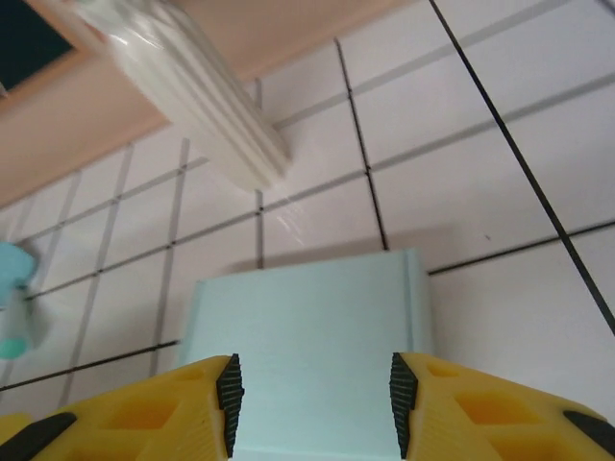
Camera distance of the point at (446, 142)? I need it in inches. 11.1
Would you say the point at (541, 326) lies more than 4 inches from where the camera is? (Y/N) Y
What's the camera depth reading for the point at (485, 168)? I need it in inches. 10.1
